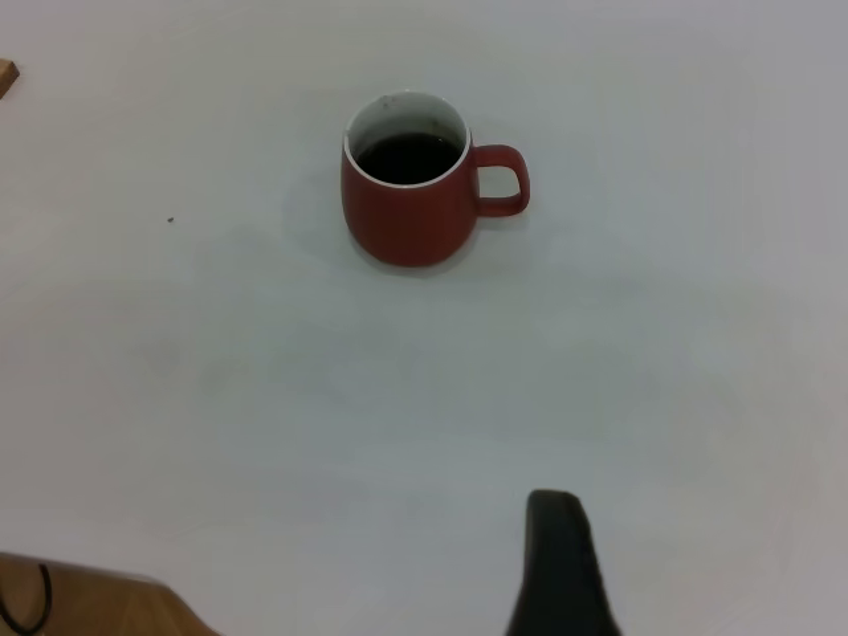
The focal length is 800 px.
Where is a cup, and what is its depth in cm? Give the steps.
Location: (408, 206)
Edges: (376, 100), (466, 242)
Size in pixels = √((466 − 376)² + (242 − 100)²) = 168 px
Actual size ≈ 10.9 cm
Distance = focal length × actual size / size in pixels = 800 × 10.9 / 168 = 51.9 cm
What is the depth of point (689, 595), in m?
0.450
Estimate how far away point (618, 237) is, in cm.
56.6
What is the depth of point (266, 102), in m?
0.630
